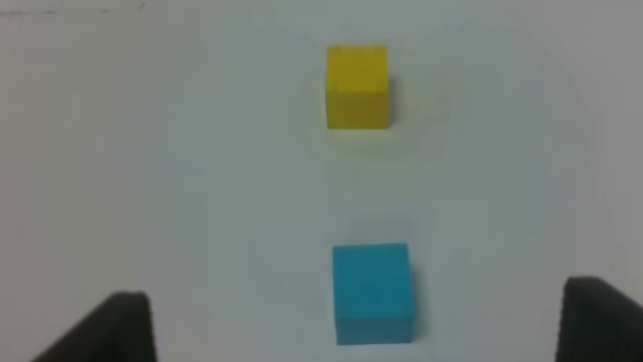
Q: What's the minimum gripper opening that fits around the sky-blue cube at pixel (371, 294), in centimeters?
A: ~4.0 centimeters.
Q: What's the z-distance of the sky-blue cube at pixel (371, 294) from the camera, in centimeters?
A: ~34.1 centimeters.
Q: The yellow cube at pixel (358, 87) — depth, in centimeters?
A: ~42.6 centimeters.
